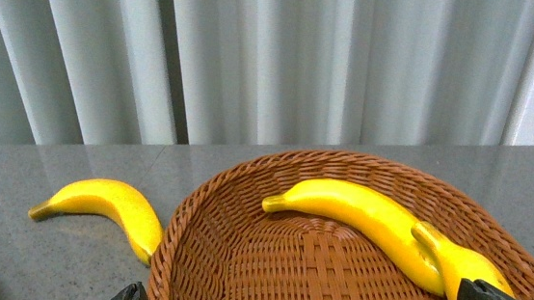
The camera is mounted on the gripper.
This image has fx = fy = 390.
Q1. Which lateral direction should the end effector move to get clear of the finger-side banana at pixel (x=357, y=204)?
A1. Left.

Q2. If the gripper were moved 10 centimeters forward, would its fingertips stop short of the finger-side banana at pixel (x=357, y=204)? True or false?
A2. True.

